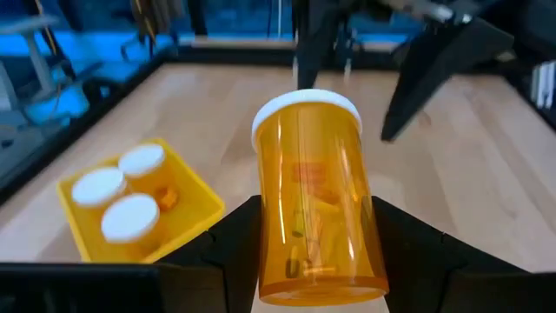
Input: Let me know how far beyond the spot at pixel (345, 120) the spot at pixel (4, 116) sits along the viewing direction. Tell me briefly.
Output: That's about 1.663 m.
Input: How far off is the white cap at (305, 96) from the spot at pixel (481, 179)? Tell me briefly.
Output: I get 0.348 m.
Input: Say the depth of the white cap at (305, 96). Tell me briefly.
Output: The depth is 0.105 m.
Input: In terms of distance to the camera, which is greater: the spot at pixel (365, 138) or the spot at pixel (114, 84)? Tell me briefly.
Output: The spot at pixel (114, 84) sits farther back.
